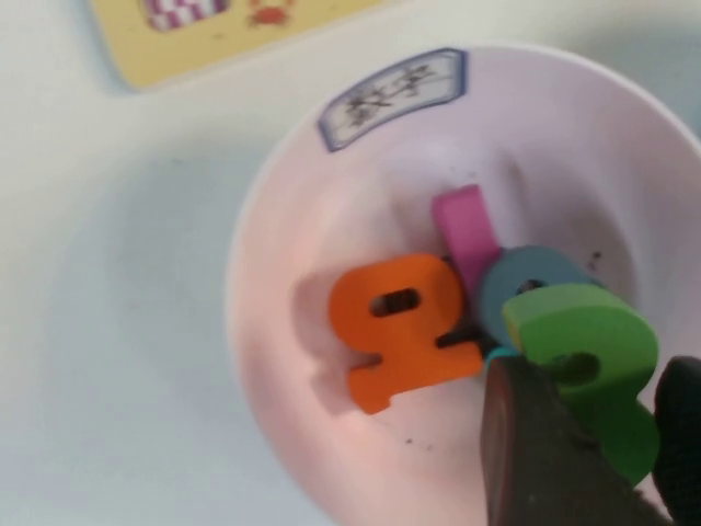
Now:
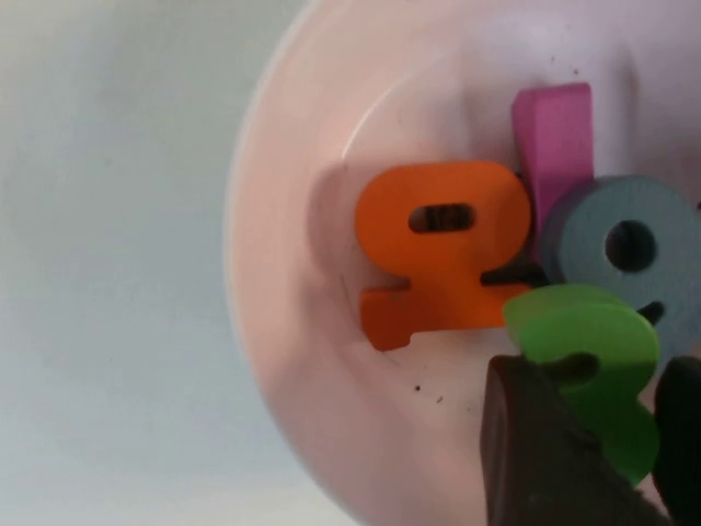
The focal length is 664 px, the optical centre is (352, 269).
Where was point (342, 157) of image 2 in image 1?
[311, 268]
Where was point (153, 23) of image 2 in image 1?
[150, 198]
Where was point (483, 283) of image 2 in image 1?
[438, 346]
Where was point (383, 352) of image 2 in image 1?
[372, 415]
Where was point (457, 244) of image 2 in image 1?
[411, 320]
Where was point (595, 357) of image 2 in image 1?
moved
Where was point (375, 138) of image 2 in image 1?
[333, 251]
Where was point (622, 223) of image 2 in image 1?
[527, 281]
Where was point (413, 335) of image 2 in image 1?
[392, 398]
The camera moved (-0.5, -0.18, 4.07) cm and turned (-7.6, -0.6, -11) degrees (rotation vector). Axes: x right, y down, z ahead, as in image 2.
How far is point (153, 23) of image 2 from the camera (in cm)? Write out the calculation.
Same point in image 1: (150, 198)
Lens distortion: small
Corrected for the turn = (150, 198) rotated by (7.6, 0.6, 11) degrees = (178, 70)
Parallax in y = 70 − 23 = 47 px
Pixels from centre = 70 − 269 = -199 px
Depth = (focal length × move down − pixels from centre × move ahead) / parallax = (664 × (-0.18) − (-199) × 4.07) / 47 = (-119.52 − (-809.93)) / 47 = 690.41 / 47 = 14.7 cm
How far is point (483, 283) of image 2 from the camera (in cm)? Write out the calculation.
Same point in image 1: (438, 346)
Lens distortion: small
Corrected for the turn = (438, 346) rotated by (7.6, 0.6, 11) degrees = (437, 274)
Parallax in x = 437 − 483 = -46 px
Pixels from centre = 437 − 352 = 85 px
Depth = (focal length × move right − pixels from centre × move ahead) / parallax = (664 × (-0.5) − 85 × 4.07) / (-46) = (-332 − 345.95) / (-46) = -677.95 / (-46) = 14.7 cm
